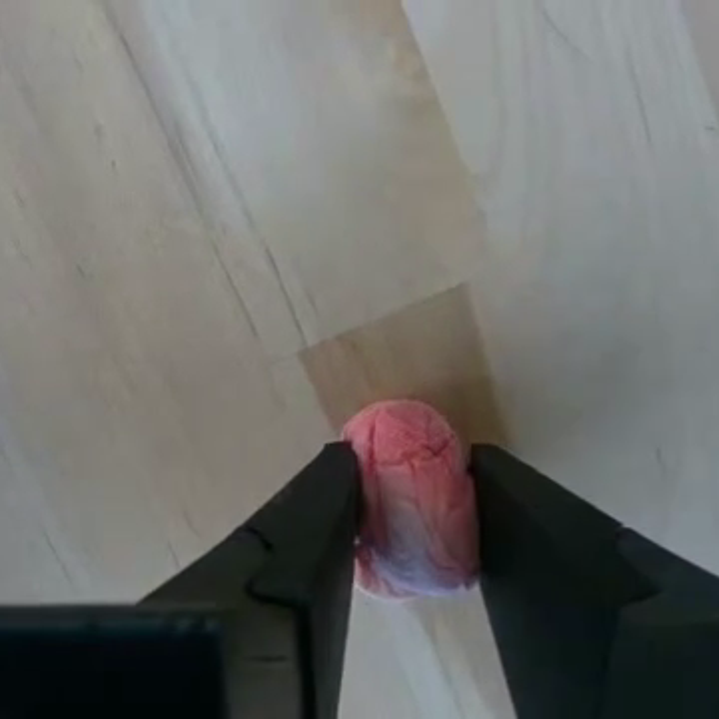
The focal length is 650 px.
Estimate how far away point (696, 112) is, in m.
0.111
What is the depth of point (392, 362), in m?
0.113
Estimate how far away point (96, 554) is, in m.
0.114
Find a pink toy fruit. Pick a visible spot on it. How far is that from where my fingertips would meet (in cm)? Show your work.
Where the fingertips would meet: pixel (424, 478), depth ≈ 11.0 cm
Pink toy fruit: pixel (408, 492), depth ≈ 9.2 cm
Ahead = object depth − fingertip depth = 9.2 − 11.0 = -1.8 cm
Right of the fingertips ≈ -0.4 cm
Down from the fingertips ≈ -0.1 cm
Distance = √(ahead² + right² + down²) = √((-1.8)² + (-0.4)² + (-0.1)²) = 1.8 cm
